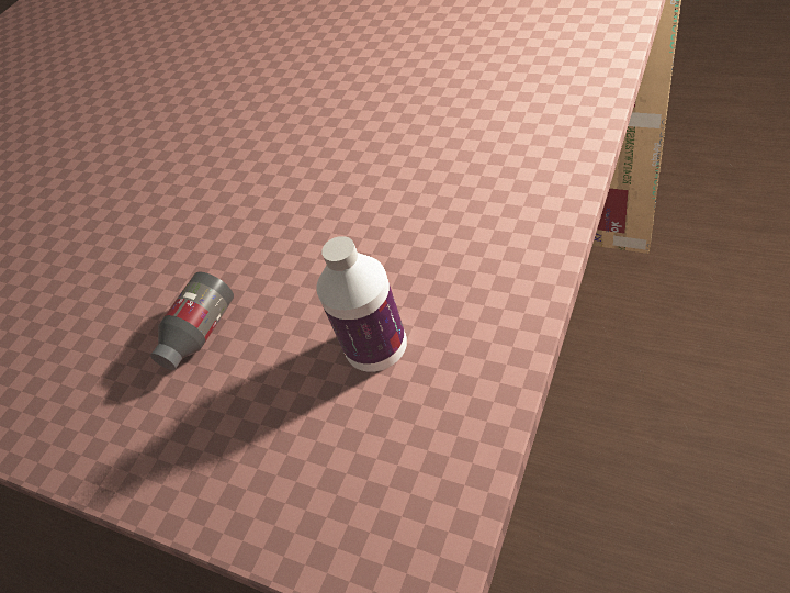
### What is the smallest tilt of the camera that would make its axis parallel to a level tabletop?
About 49 degrees.

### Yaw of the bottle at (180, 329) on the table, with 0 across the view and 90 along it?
About 68 degrees.

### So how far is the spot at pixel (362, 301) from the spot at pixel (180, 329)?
About 22.9 centimeters.

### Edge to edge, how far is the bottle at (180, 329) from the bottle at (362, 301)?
About 14.9 centimeters.

